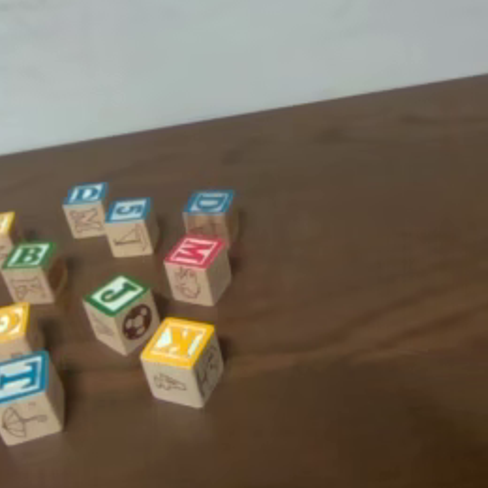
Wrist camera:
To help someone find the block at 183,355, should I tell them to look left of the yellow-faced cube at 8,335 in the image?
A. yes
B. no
B. no
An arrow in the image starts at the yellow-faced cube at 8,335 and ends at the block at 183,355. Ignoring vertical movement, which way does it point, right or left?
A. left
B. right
B. right
